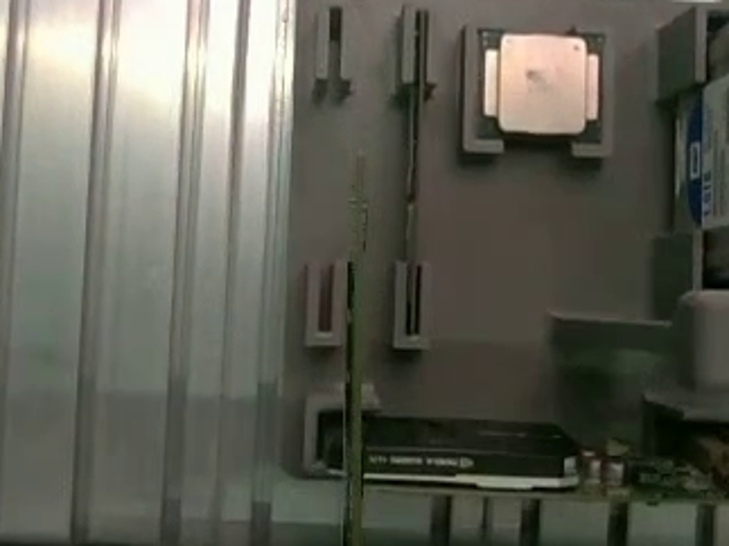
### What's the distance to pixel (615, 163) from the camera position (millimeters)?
400 millimeters.

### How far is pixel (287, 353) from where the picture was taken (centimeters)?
38.7 centimeters.

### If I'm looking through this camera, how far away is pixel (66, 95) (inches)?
15.3 inches.

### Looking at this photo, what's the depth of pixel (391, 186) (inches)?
15.4 inches.

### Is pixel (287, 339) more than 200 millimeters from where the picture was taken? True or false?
True.

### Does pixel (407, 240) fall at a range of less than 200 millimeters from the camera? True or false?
False.

